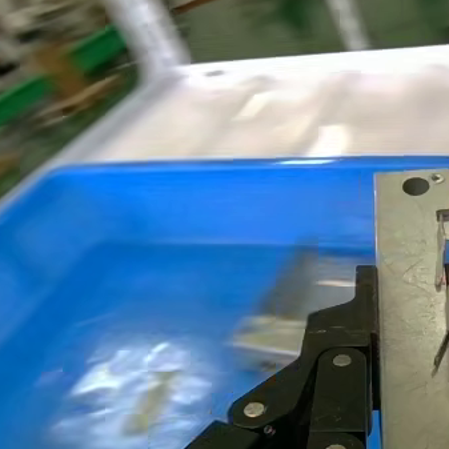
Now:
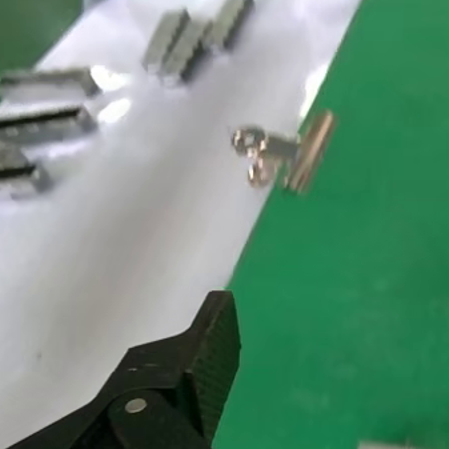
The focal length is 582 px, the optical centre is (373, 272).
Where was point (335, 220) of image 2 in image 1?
out of view
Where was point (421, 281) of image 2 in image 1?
out of view
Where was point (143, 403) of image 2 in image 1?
on the gripper
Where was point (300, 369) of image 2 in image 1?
out of view
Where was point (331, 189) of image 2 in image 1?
out of view
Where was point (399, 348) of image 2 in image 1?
out of view
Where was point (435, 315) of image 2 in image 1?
out of view
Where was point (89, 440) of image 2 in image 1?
on the gripper
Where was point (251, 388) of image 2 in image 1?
out of view
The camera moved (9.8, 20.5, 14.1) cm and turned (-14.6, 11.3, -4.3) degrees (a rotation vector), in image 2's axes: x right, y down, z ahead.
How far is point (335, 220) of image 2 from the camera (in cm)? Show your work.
Match in image 1: out of view, so can't triangulate
Estimated depth ≈ 34.5 cm
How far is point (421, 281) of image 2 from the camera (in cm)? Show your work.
Match in image 1: out of view, so can't triangulate
Estimated depth ≈ 31.0 cm
